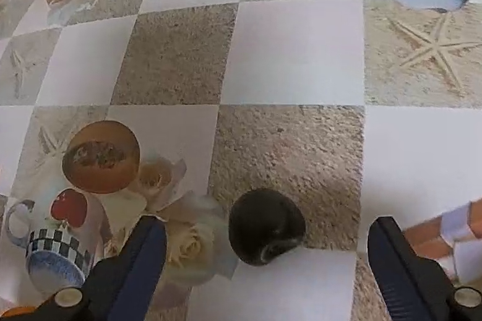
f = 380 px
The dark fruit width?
Something like 2.8 centimeters.
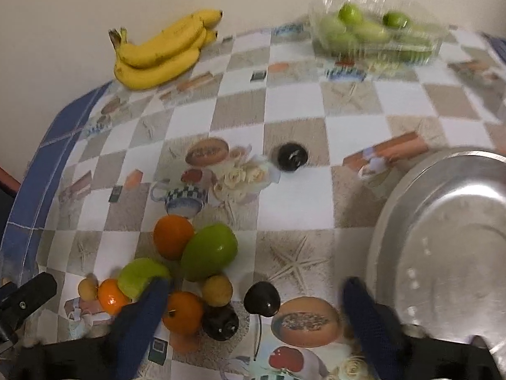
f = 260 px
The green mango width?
Something like 5.1 centimeters.
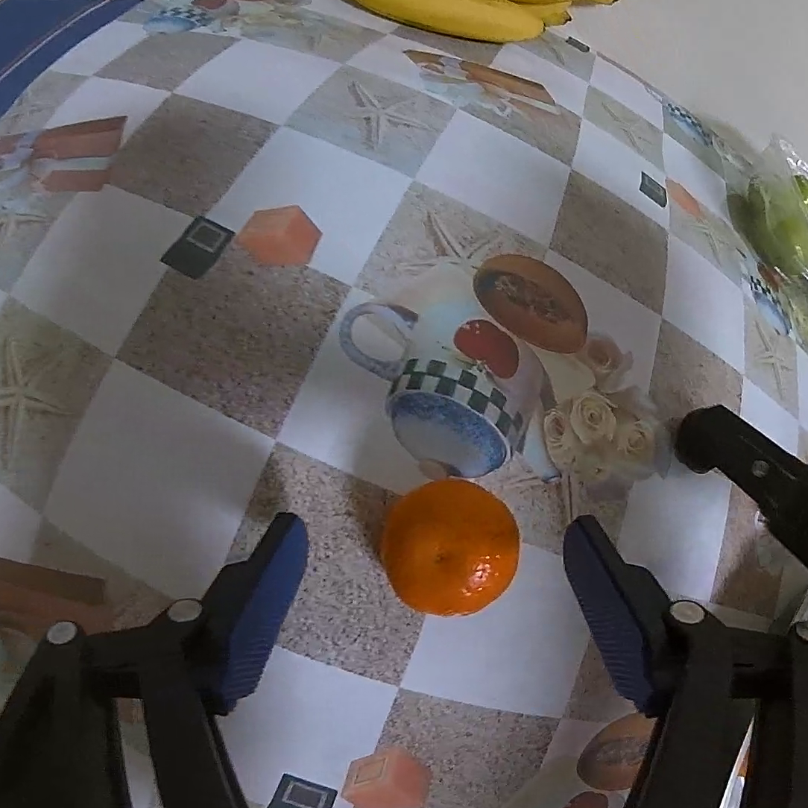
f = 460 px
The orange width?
Something like 3.9 centimeters.
